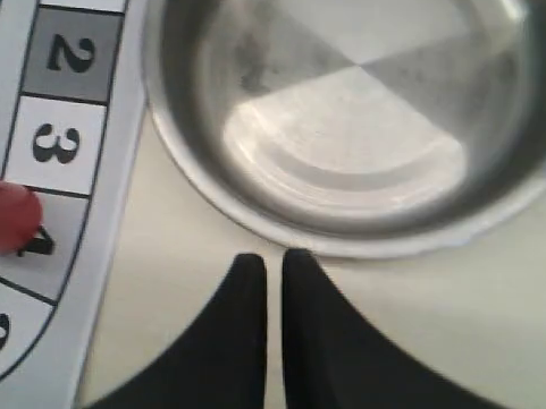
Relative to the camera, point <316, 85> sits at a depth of 25.7 cm.
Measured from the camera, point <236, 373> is 7.1 cm away.
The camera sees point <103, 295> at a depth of 25.5 cm.
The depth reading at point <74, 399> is 25.1 cm.
